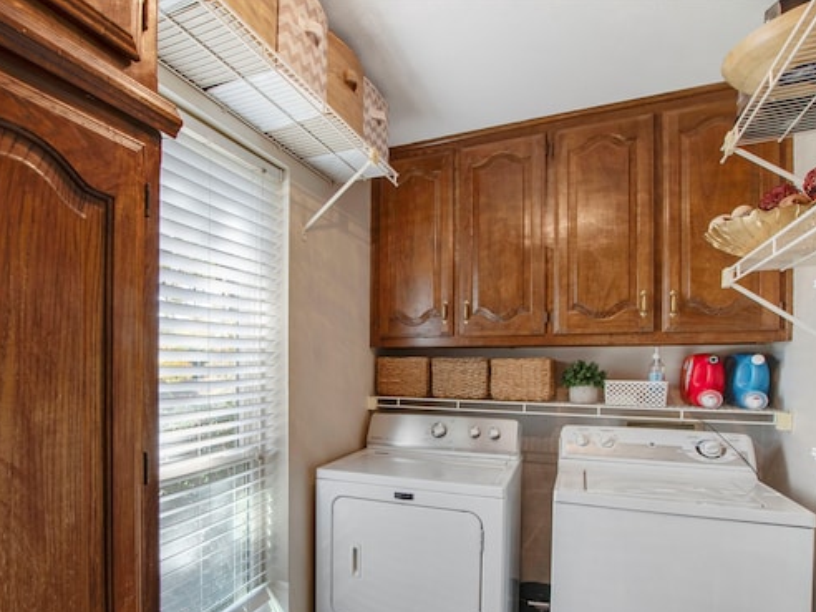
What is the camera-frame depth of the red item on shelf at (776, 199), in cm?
124.3
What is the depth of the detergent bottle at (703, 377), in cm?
210.2
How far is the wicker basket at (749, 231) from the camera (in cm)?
129.9
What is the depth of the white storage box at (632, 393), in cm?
216.8
